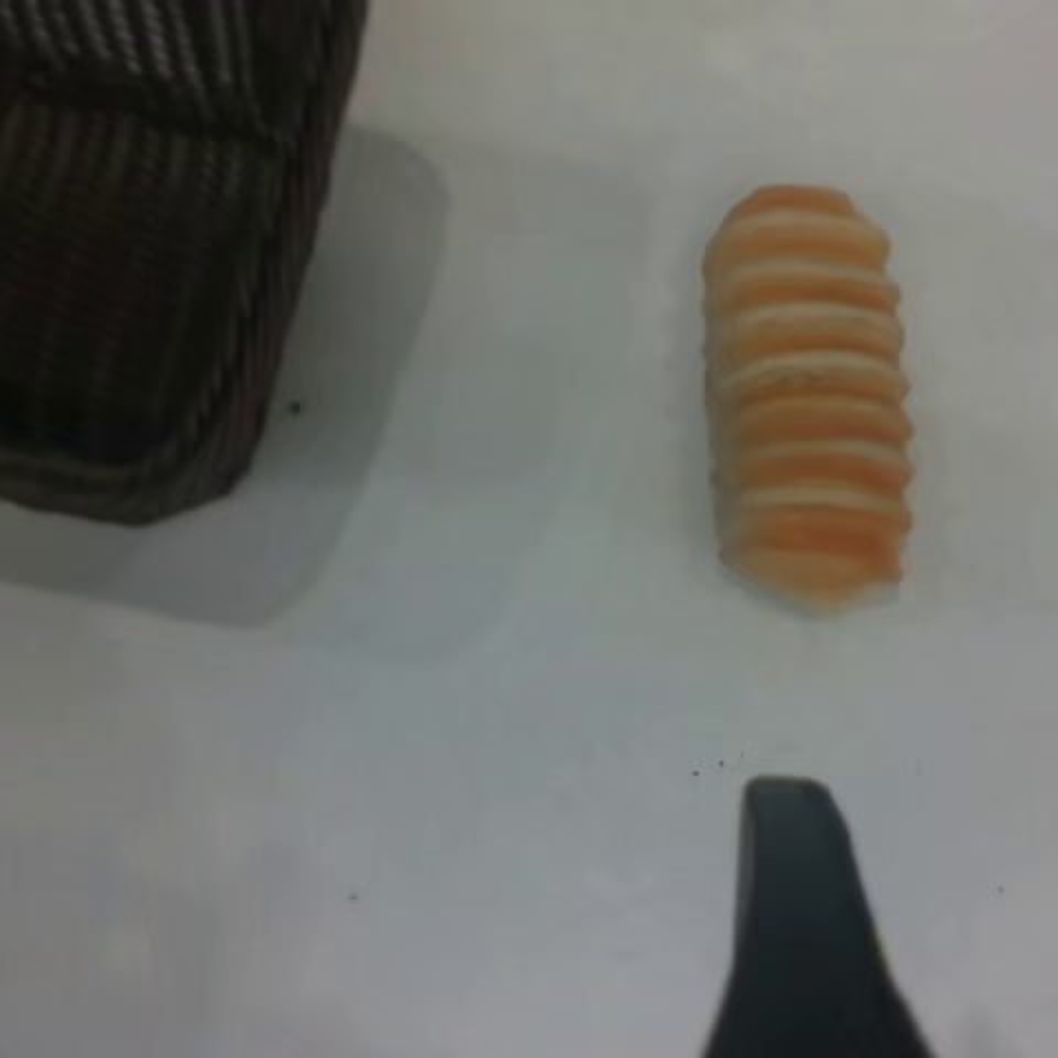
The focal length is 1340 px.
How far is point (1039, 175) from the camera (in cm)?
49.5
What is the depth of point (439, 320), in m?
0.49
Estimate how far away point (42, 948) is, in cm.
41.8
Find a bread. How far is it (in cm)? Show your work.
Location: (807, 424)
Opposite edges: (708, 402), (906, 391)
Size in pixels = √((906 - 708)² + (402 - 391)²) = 198 px
Real size ≈ 6.3 cm
Distance = focal length · real size / size in pixels = 1340 · 6.3 / 198 = 42.6 cm
